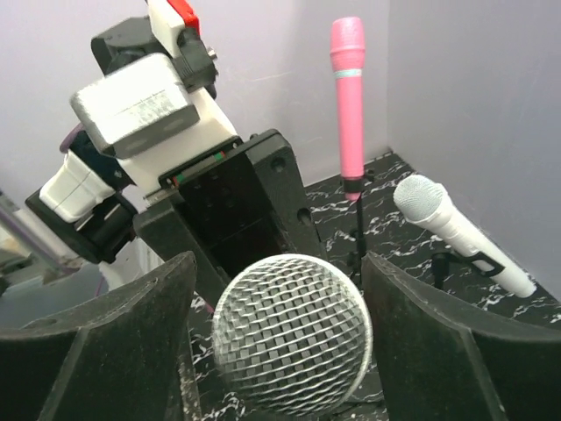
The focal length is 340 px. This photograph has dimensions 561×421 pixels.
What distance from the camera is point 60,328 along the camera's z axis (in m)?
0.067

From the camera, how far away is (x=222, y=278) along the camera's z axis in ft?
0.634

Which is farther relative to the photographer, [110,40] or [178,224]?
[110,40]

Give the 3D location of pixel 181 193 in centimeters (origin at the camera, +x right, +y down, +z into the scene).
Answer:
(-5.1, -1.0, 17.5)

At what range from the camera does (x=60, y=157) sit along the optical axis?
794 millimetres

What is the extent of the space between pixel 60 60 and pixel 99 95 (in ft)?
2.324

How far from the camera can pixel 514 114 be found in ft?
1.996

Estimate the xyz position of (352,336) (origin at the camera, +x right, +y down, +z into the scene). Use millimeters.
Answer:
(23, 38, 108)

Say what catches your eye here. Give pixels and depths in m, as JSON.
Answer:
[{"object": "white microphone", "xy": [459, 234], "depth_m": 0.371}]

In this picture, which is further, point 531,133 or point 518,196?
point 518,196

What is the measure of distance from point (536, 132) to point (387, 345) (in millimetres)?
645

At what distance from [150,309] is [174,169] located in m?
0.095

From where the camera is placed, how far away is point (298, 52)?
0.824 metres

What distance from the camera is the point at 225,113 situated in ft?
2.838

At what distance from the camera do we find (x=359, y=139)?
1.533 ft

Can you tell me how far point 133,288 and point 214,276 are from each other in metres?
0.090

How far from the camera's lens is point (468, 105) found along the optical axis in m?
0.707

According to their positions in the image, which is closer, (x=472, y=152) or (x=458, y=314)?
(x=458, y=314)
